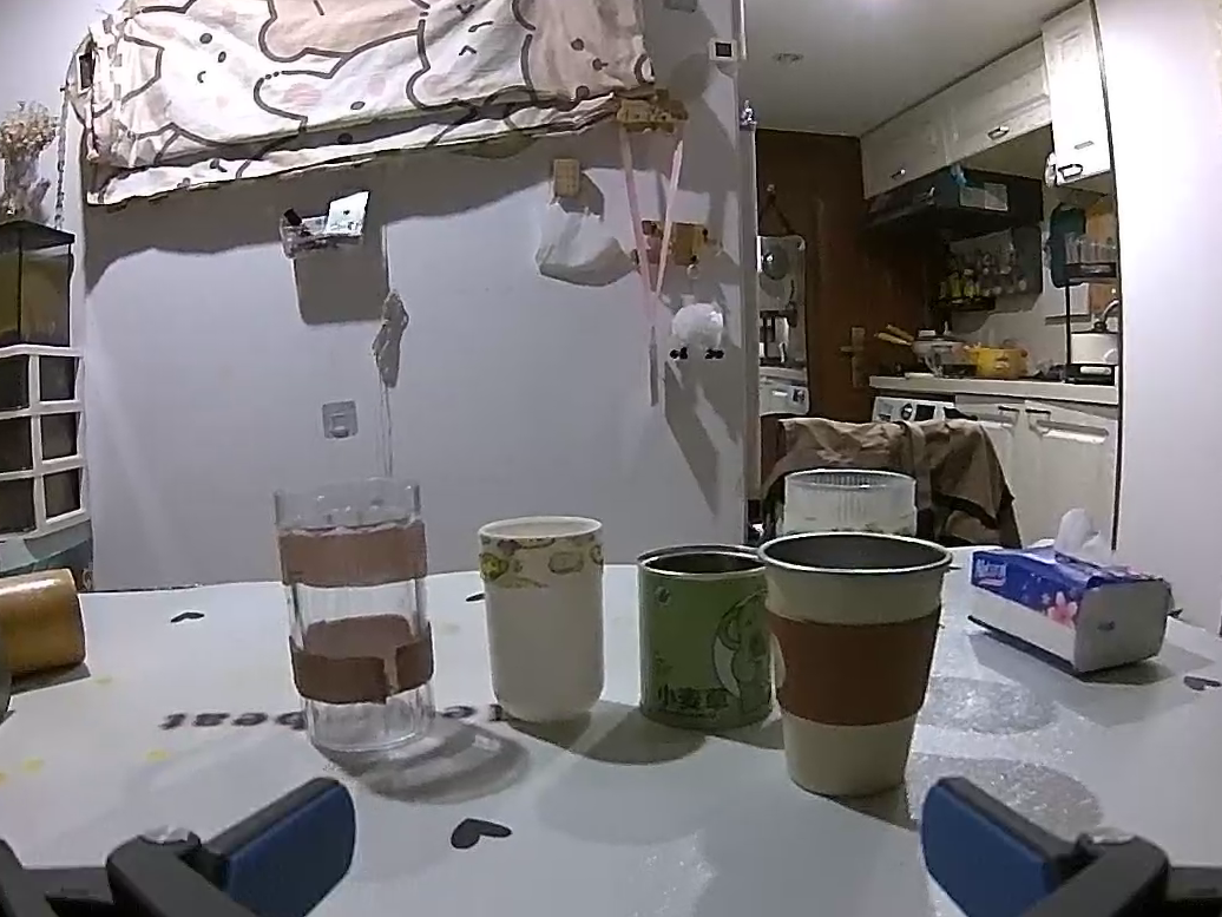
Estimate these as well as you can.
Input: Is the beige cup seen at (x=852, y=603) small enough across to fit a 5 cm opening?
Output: no
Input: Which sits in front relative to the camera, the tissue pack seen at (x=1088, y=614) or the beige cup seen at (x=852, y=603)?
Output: beige cup
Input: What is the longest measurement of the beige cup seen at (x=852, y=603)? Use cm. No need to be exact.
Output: 12
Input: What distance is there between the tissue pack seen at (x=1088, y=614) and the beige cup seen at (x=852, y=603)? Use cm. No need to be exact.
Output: 23
